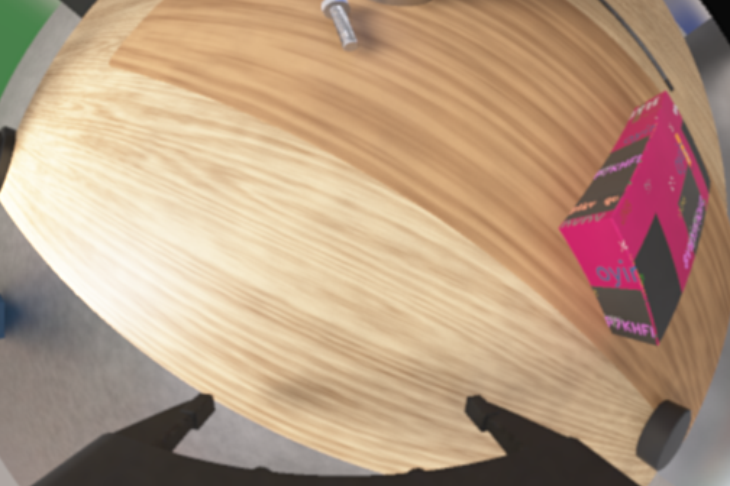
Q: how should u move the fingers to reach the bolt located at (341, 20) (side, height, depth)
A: Right 0.001 meters; up 0.183 meters; forward 0.004 meters.
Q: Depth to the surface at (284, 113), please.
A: Roughly 0.116 meters.
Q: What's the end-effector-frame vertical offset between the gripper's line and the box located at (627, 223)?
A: Up 0.077 meters.
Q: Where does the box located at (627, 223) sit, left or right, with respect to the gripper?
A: Right.
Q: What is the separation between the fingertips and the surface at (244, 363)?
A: Roughly 0.049 meters.
